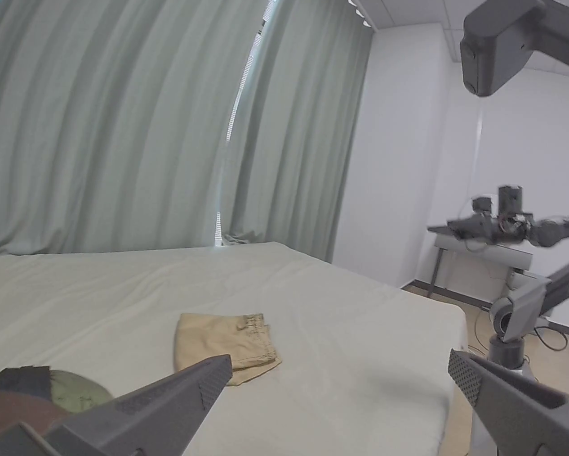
<question>How far does the camera sit from the surface at (448, 150)?
A: 11.7 feet
B: 4.6 feet
C: 7.3 feet
D: 2.8 feet</question>
<answer>C</answer>
<question>Which is closer to where the photo was taken from, the surface at (365, 272) or the surface at (311, 61)?
A: the surface at (365, 272)
B: the surface at (311, 61)</question>
<answer>B</answer>
<question>So which is further, the surface at (131, 291) or the surface at (282, 96)?
A: the surface at (131, 291)
B: the surface at (282, 96)</question>
<answer>B</answer>
<question>Tell me the distance between the camera and the surface at (141, 377).
A: 1.4 feet
B: 0.5 feet
C: 0.3 feet
D: 0.8 feet</question>
<answer>A</answer>
<question>What's the depth of the surface at (220, 159) in this frame?
A: 7.0 feet
B: 4.8 feet</question>
<answer>B</answer>
